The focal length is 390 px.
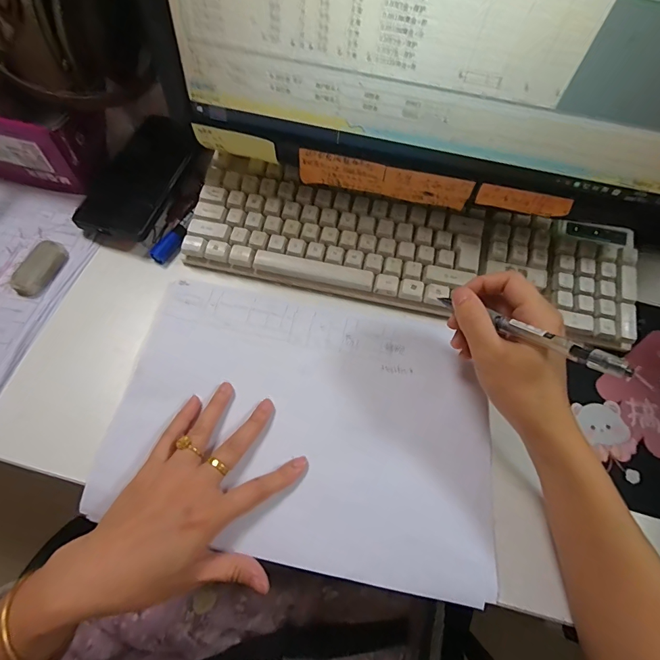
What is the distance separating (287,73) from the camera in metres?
0.296

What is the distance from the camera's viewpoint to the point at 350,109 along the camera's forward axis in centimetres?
30.8

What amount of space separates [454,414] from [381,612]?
261 millimetres

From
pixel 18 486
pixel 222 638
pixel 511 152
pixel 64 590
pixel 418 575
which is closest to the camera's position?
pixel 64 590

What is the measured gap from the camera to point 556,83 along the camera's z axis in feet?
0.863

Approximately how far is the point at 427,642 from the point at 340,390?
1.272ft

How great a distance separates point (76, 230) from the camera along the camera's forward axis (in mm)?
397

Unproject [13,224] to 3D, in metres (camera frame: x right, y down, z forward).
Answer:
(-0.325, -0.109, 0.399)

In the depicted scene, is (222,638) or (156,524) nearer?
(156,524)

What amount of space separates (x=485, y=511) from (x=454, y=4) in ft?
1.125

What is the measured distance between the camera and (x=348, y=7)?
25.4cm

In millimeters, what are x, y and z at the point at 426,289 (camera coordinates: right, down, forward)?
(90, -38, 364)

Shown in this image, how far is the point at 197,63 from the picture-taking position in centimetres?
30.4

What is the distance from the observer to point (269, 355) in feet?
1.123

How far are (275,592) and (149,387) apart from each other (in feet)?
0.744

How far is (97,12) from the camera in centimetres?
38.1

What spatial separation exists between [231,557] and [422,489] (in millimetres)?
147

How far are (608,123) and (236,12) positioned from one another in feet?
0.897

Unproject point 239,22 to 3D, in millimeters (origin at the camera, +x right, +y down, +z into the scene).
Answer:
(-64, -217, 273)

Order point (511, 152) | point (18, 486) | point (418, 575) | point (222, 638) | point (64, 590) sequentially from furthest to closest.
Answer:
point (18, 486), point (222, 638), point (511, 152), point (418, 575), point (64, 590)

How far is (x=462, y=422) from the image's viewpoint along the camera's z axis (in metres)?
0.315

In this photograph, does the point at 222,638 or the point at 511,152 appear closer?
the point at 511,152
